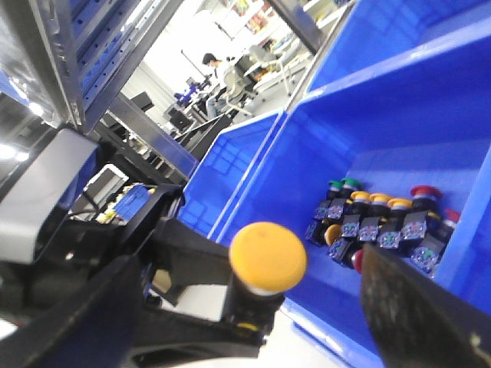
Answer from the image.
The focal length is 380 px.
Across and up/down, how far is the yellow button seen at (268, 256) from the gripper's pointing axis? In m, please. right 0.009, down 0.030
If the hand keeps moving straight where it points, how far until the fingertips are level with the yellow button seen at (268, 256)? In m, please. 0.059
